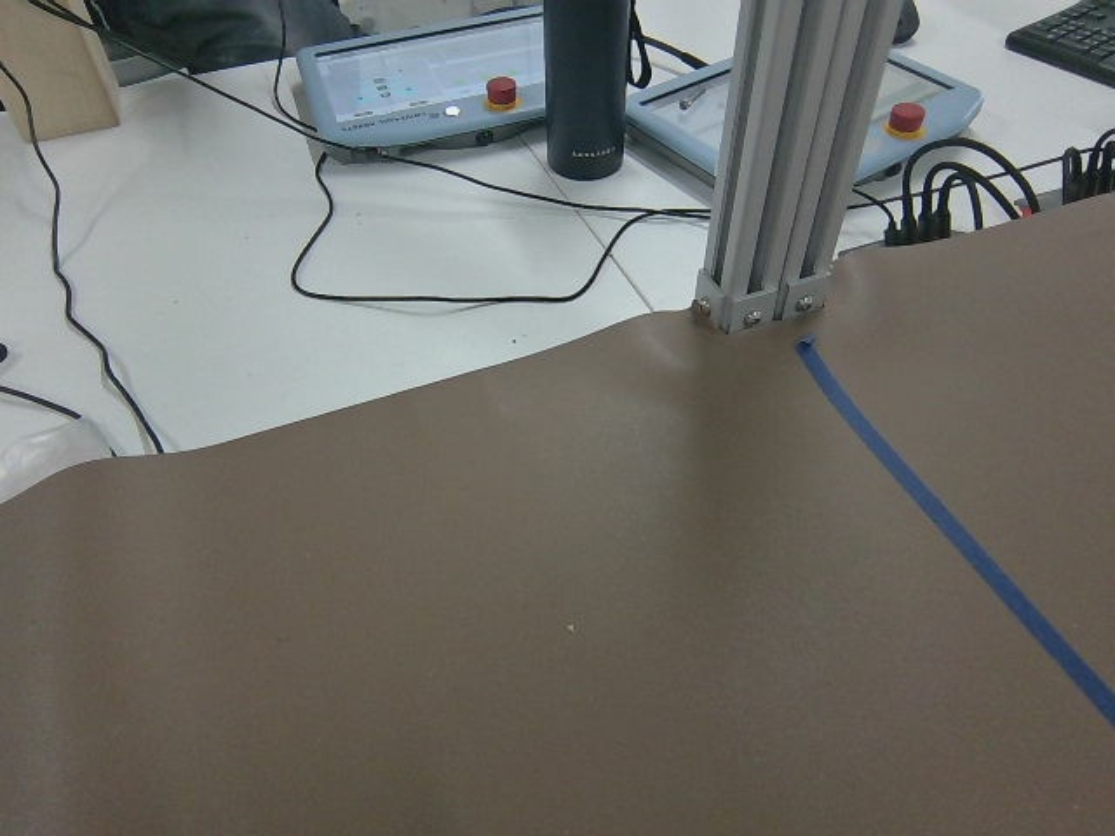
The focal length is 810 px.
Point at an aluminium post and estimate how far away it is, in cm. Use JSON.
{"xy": [776, 157], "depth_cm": 37.0}
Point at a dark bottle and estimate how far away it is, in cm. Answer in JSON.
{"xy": [587, 89], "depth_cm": 67.9}
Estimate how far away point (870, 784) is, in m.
0.28
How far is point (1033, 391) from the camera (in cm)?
40.6
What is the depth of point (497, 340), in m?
0.60
